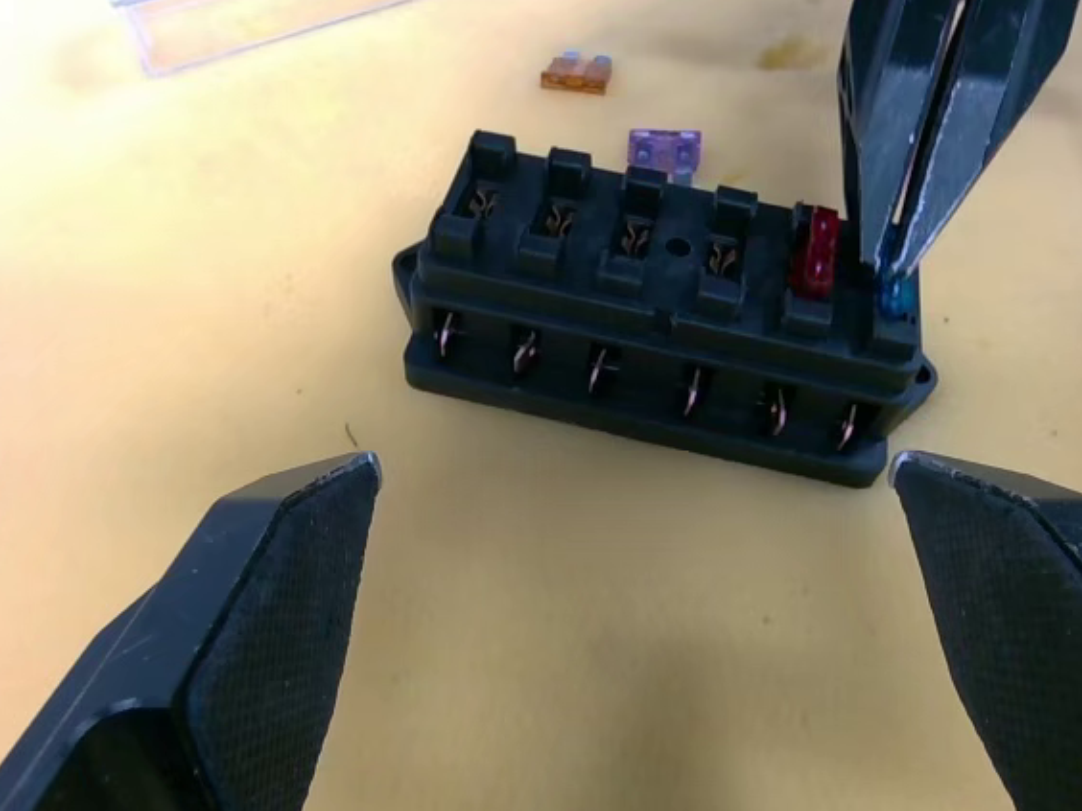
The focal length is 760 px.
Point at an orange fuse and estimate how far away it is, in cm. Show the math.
Pixel: (578, 75)
Opposite edges: (544, 70), (611, 75)
Apparent span = √((611 − 544)² + (75 − 70)²) = 67 px
Actual span ≈ 1.8 cm
Depth = focal length × actual span ÷ apparent span = 760 × 1.8 ÷ 67 = 20.4 cm
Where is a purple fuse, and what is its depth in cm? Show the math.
Pixel: (664, 150)
Opposite edges: (627, 154), (698, 158)
Apparent span = √((698 − 627)² + (158 − 154)²) = 71 px
Actual span ≈ 1.7 cm
Depth = focal length × actual span ÷ apparent span = 760 × 1.7 ÷ 71 = 18.2 cm
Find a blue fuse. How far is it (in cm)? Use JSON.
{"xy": [894, 298], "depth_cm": 12.7}
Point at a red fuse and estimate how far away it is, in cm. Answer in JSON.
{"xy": [820, 248], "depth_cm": 13.2}
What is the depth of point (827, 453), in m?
0.14
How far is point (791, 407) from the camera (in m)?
0.14
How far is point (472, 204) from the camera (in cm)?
14.2
